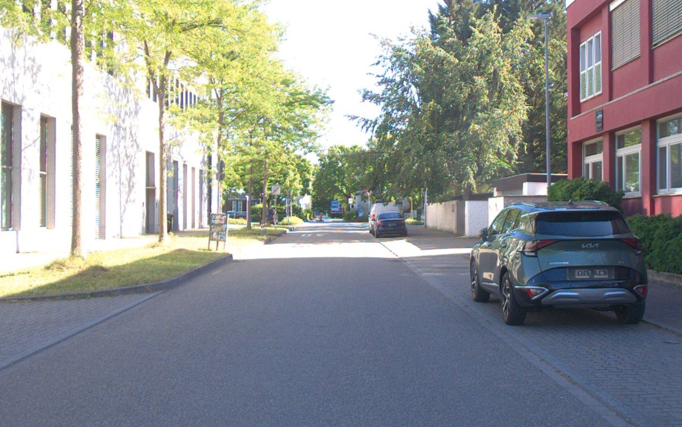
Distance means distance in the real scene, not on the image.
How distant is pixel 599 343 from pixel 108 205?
2833cm

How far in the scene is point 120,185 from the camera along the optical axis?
35543 mm

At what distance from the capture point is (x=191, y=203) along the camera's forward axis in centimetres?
5296

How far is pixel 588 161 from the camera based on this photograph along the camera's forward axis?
25601 millimetres

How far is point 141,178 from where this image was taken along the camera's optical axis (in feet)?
129

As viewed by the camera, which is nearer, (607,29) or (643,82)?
(643,82)

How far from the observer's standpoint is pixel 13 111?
80.5 feet

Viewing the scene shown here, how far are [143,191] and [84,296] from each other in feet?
88.5

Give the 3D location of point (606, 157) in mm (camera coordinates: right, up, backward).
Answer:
(8210, 1639, -23169)

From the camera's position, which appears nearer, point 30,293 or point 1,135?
point 30,293

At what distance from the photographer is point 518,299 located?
10113mm

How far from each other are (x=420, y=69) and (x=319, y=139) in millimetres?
23050

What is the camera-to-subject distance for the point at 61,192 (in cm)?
2792

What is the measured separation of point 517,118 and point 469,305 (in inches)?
1007

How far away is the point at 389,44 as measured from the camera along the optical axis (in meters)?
42.1

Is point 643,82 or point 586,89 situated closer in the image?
point 643,82

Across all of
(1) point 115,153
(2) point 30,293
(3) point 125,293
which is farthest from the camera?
(1) point 115,153

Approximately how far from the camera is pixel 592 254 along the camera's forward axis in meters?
9.70

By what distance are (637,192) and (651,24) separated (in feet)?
14.7

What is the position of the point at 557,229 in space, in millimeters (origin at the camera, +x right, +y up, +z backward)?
(2861, -202, -9936)

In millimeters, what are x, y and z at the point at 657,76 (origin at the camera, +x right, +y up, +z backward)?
(8332, 3443, -19718)

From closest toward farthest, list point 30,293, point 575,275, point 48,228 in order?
point 575,275 → point 30,293 → point 48,228

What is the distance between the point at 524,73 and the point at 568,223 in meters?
31.3
